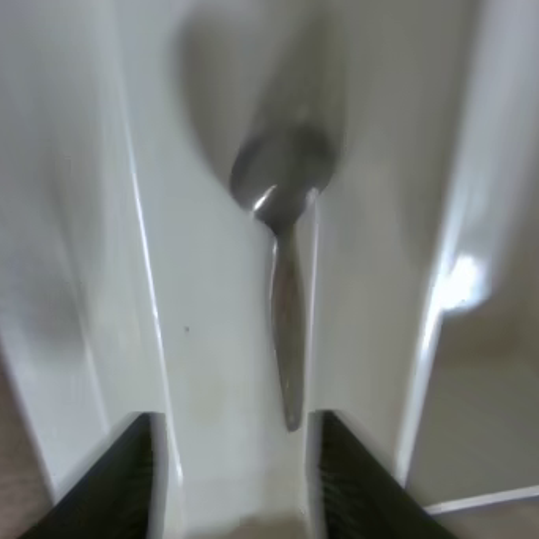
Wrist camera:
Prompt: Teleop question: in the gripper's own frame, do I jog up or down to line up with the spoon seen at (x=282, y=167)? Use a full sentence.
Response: In the tool frame, the vertical direction toward the spoon seen at (x=282, y=167) is up.

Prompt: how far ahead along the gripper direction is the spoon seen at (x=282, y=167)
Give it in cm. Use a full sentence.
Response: The along-axis distance from the fingertips to the spoon seen at (x=282, y=167) works out to 7cm.

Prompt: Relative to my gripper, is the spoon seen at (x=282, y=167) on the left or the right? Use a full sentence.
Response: The lateral correction needed for the spoon seen at (x=282, y=167) is to the right.

